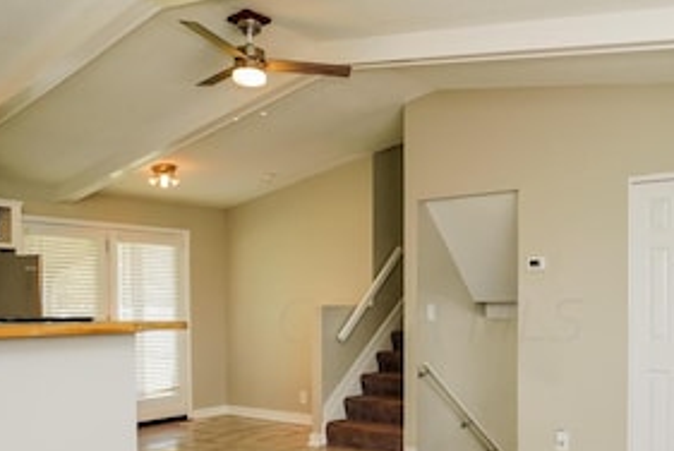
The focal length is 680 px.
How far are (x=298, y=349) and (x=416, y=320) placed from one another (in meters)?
2.33

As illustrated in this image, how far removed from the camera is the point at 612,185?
430cm

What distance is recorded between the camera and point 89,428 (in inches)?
140

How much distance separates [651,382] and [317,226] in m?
4.08

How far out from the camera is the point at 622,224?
4232 mm

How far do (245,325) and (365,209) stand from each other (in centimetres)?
210

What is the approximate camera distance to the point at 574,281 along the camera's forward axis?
4411 mm

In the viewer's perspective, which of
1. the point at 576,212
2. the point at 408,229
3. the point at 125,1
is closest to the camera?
the point at 125,1

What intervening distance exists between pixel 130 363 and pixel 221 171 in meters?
3.40

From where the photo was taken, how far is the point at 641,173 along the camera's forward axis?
13.7 feet

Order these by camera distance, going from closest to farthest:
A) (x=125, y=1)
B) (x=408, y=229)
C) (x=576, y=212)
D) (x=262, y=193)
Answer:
(x=125, y=1)
(x=576, y=212)
(x=408, y=229)
(x=262, y=193)

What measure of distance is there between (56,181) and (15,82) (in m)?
2.18

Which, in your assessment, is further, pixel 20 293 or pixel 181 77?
pixel 20 293

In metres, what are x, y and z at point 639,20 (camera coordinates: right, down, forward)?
(1.36, -0.91, 3.04)

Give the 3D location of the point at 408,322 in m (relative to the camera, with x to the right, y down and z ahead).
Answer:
(0.59, 0.79, 5.37)

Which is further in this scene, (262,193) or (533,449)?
(262,193)

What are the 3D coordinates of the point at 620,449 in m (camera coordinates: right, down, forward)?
(1.84, 1.45, 4.08)

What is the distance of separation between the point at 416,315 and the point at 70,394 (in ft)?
8.83

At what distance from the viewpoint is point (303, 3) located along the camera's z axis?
3.61 metres

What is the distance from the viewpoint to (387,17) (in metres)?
3.61

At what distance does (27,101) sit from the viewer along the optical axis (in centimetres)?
443

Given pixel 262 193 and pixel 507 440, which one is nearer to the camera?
pixel 507 440

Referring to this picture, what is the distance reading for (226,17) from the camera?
391 cm
